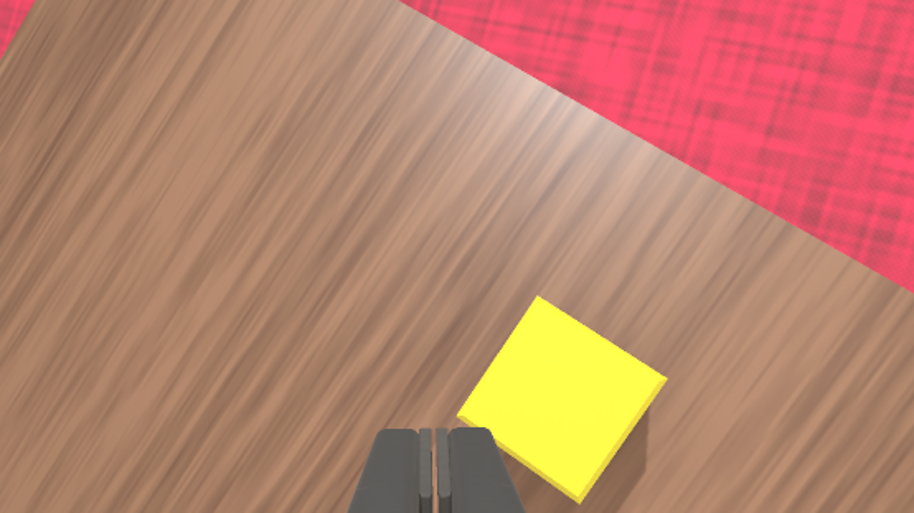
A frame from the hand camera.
Question: Is the cube within 0.02 meters of the gripper's line of approach?
Answer: nope

Question: How far should the hand move laterally to line up with the point at <144, 73>?
Answer: Estimate: 0.094 meters left.

Question: Give the lateral move that would center the gripper on the point at <9, 404>.
Answer: About 0.142 meters left, I think.

Question: If we only count the gripper's forward direction, how far is the cube from the fingertips?
Answer: 0.035 meters more.

Question: How far above or below the gripper's pointing line does the point at <144, 73> sit in the in-hand camera?
Answer: Moving 0.043 meters up aligns it.

Question: In the direction the fingers point, how far is the point at <9, 404> ahead of the jaws?
Answer: Around 0.097 meters forward.

Question: Going 0.08 meters along the direction the fingers point: short of the point at <144, 73> still?
Answer: yep

